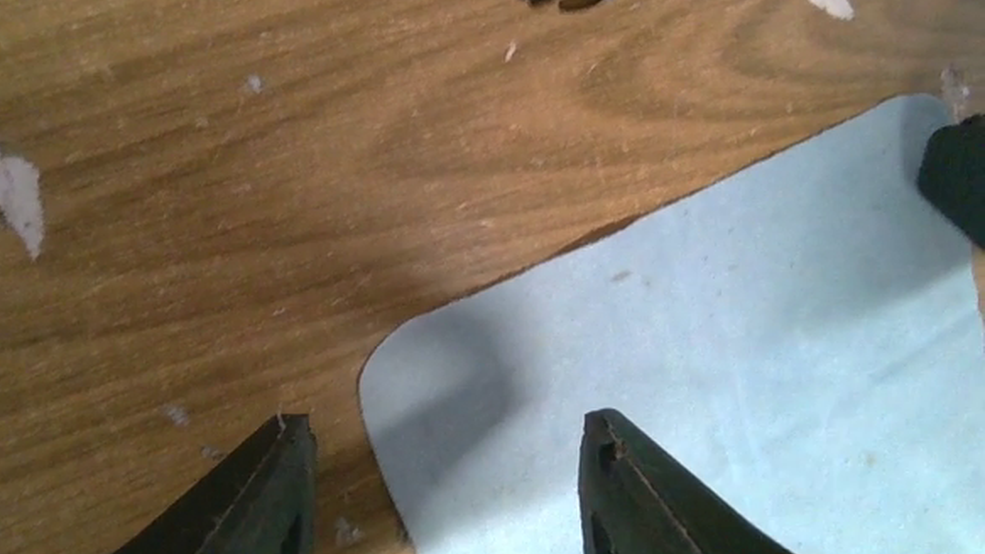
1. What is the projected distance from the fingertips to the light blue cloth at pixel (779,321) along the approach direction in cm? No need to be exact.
Around 4 centimeters to go.
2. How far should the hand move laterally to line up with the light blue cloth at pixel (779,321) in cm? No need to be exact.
Maybe 6 centimeters right.
